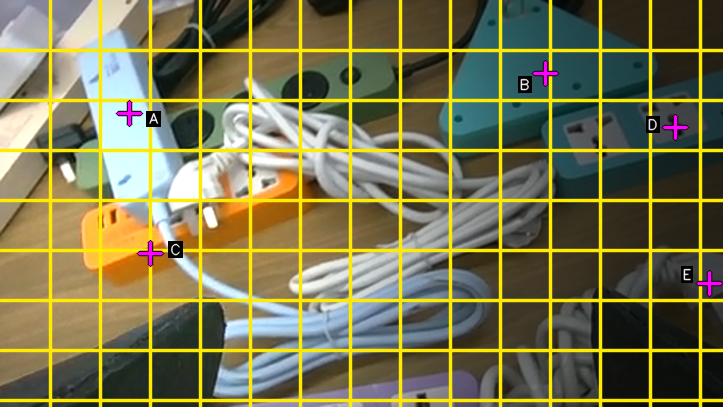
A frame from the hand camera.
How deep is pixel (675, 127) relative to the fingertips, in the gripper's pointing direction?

22.2 cm

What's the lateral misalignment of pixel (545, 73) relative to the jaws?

right: 8.8 cm

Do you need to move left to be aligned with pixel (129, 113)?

yes

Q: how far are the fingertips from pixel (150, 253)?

33.5 cm

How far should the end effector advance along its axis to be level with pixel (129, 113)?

26.7 cm

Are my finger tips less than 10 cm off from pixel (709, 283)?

no

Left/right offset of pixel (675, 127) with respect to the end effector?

right: 16.3 cm

